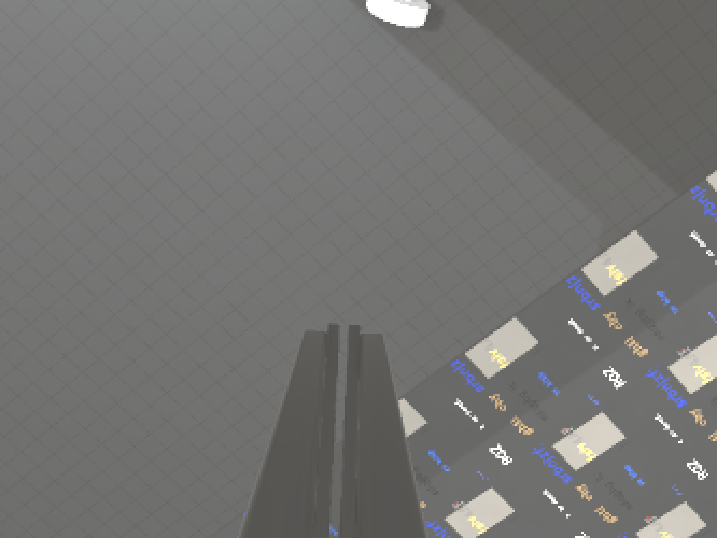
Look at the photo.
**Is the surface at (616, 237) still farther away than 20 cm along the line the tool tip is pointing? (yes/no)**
yes

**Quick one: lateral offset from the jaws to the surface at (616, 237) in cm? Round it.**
The horizontal offset in the image from the tool tip to the surface at (616, 237) is 9 cm to the right.

